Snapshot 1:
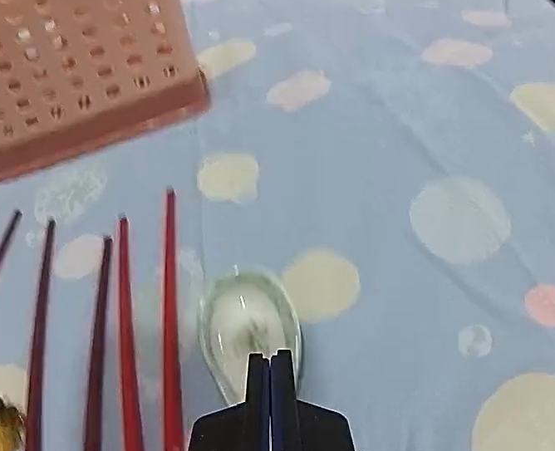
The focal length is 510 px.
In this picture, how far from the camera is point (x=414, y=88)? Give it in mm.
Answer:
298mm
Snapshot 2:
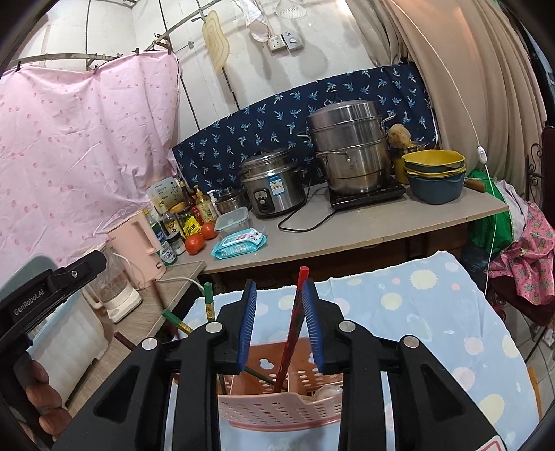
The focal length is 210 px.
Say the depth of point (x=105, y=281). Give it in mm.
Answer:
573mm
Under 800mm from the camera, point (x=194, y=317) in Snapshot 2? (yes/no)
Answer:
yes
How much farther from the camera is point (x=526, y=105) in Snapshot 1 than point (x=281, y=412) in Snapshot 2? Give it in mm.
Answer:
94mm
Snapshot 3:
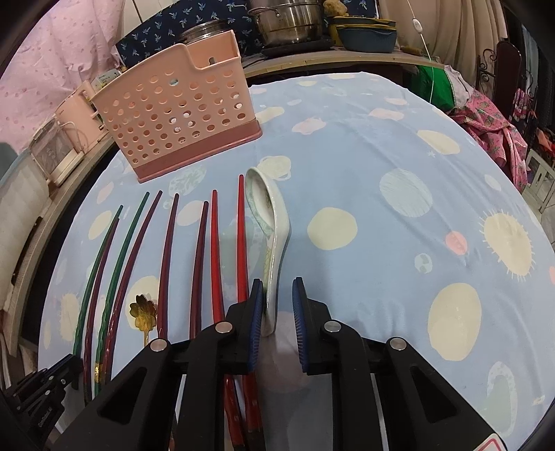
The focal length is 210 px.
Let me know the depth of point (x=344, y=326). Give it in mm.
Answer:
74mm
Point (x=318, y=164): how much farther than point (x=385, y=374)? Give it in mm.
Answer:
131mm
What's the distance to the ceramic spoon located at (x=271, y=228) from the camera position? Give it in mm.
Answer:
152mm
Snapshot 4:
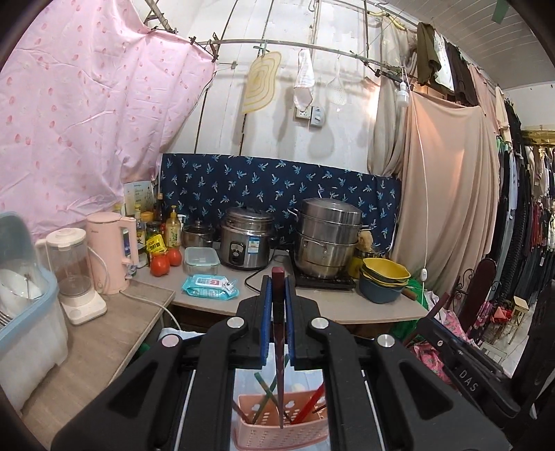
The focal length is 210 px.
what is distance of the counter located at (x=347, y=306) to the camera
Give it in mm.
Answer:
785mm
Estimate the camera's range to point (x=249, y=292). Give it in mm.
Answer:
784mm
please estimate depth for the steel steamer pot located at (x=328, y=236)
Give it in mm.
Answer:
852mm
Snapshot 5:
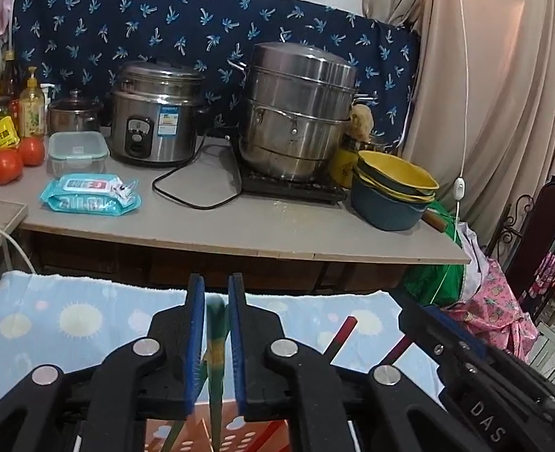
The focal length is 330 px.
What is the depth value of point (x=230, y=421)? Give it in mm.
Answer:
233mm
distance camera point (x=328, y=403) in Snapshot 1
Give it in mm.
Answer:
177mm
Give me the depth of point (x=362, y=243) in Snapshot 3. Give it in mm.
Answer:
133mm
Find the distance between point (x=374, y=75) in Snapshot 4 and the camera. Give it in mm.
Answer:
1037mm
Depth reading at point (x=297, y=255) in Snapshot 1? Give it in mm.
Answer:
227mm
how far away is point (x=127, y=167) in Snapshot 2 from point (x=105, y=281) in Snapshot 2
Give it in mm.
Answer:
583mm
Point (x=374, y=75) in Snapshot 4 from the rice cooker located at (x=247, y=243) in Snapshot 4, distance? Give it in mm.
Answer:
1320mm
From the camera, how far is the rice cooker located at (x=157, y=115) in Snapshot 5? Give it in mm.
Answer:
738mm
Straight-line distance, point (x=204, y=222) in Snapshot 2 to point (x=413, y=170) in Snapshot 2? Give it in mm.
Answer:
959mm
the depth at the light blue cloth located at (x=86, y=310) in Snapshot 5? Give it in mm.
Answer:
397mm
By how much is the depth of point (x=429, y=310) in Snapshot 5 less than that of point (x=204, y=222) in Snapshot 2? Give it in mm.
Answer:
884mm
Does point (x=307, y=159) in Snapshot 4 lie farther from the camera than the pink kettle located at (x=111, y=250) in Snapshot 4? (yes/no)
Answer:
yes
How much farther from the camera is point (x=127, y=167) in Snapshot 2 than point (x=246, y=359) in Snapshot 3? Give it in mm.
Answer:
779mm
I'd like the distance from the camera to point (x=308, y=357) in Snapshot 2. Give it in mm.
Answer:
219mm
